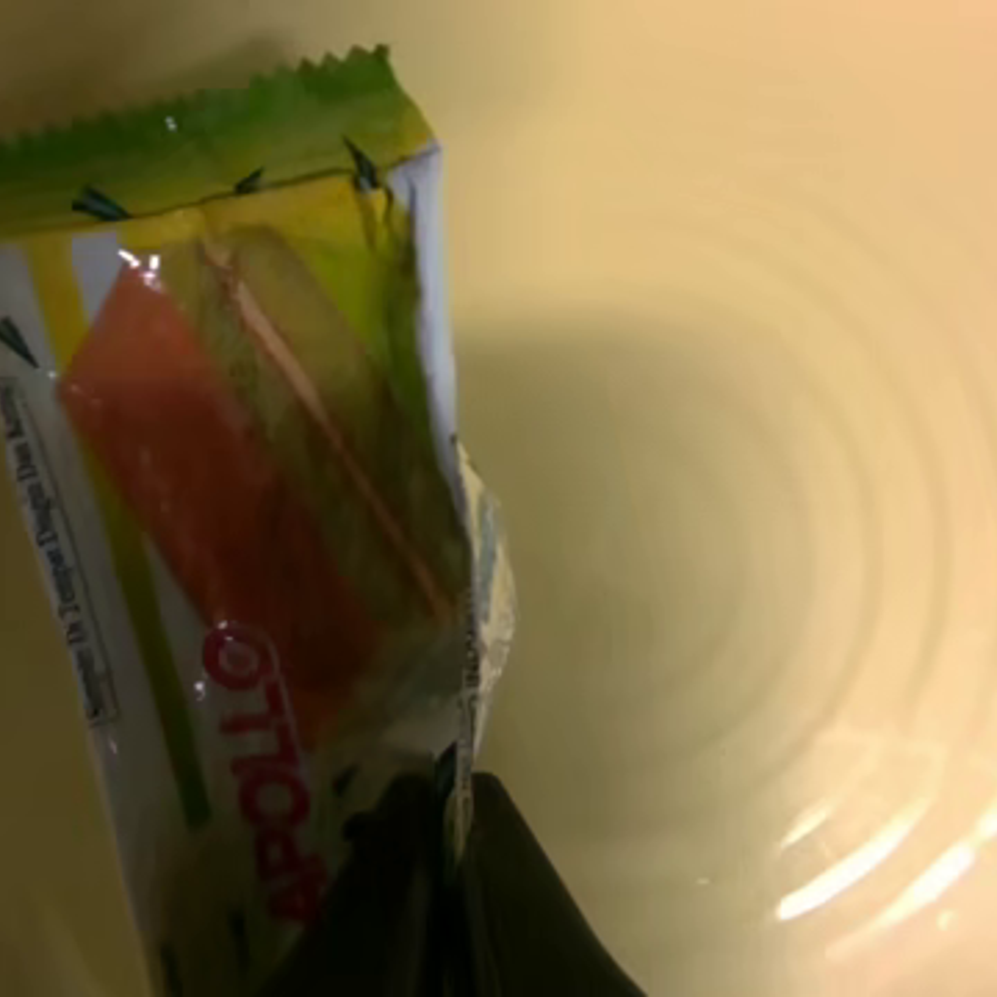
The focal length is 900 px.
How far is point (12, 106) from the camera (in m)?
0.092
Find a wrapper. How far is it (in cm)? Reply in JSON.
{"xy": [195, 236], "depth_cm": 8.3}
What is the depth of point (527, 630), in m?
0.099
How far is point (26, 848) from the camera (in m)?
0.099
